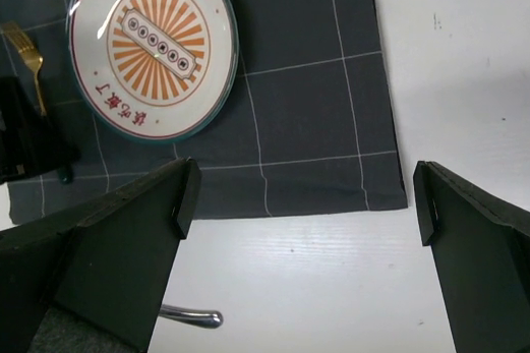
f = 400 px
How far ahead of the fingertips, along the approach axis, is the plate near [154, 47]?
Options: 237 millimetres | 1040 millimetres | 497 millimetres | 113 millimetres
237 millimetres
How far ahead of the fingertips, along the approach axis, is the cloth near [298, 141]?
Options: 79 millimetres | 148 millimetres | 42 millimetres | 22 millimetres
148 millimetres
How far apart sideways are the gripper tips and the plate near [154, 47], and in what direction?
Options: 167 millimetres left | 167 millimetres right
167 millimetres left
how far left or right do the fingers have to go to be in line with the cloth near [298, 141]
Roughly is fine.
16 millimetres left
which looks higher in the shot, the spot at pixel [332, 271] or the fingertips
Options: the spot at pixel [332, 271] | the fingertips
the fingertips
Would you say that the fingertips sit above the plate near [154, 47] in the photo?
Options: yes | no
no
